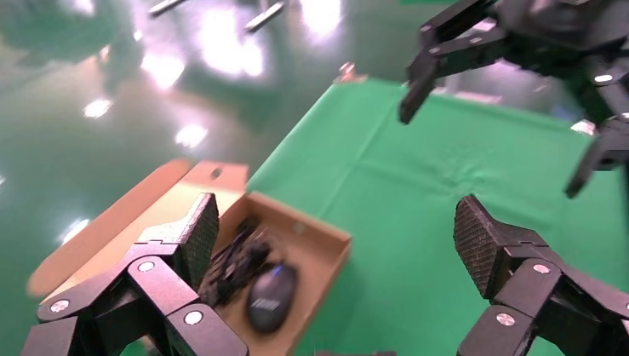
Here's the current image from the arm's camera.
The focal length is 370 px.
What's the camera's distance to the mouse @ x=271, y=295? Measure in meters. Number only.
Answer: 0.477
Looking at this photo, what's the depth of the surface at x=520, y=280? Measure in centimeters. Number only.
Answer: 9.7
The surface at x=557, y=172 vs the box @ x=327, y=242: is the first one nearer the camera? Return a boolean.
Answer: False
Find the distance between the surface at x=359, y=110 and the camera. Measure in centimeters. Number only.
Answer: 81.7
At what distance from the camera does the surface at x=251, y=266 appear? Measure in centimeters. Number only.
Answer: 53.1
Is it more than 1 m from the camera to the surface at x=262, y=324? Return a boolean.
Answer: False
